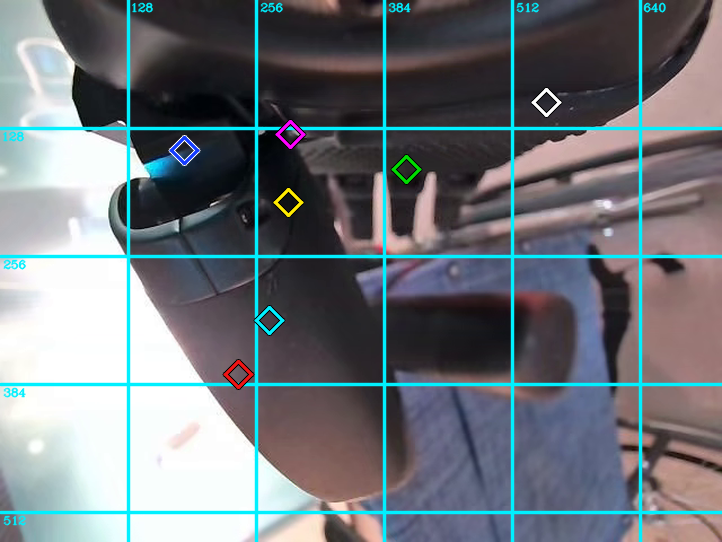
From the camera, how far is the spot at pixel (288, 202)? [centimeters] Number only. 6.0
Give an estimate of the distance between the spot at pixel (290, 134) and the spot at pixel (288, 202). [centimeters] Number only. 1.4
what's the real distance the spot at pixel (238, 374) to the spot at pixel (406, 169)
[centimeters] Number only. 7.2
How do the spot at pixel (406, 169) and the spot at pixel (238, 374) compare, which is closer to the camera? spot at pixel (238, 374)
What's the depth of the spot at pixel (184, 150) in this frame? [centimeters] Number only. 5.3
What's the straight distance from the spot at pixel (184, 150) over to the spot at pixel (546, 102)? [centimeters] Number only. 5.6
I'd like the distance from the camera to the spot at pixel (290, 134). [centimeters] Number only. 6.4
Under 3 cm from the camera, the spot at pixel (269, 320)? Nope.
